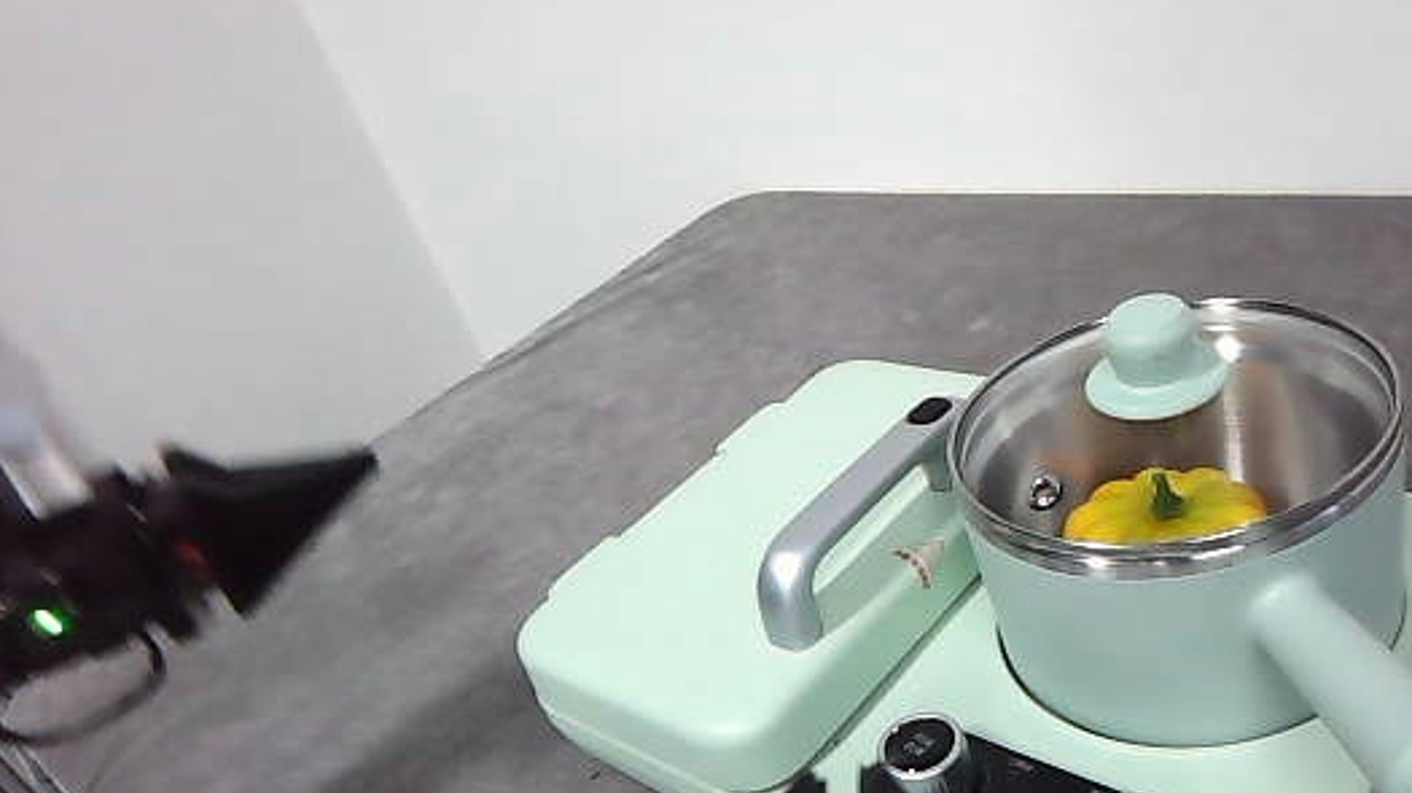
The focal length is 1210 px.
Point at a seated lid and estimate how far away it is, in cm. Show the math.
Location: (1171, 393)
Edges: (956, 435), (1402, 435)
Size in pixels = 1402 - 956 = 446 px
Actual size ≈ 15.1 cm
Distance from the camera = focal length · actual size / size in pixels = 1210 · 15.1 / 446 = 41.0 cm
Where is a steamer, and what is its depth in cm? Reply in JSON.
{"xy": [1179, 608], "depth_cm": 38.9}
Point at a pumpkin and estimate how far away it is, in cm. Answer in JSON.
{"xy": [1163, 506], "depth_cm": 44.1}
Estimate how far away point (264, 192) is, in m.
1.52
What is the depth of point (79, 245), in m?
1.39
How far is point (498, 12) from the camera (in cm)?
129.4
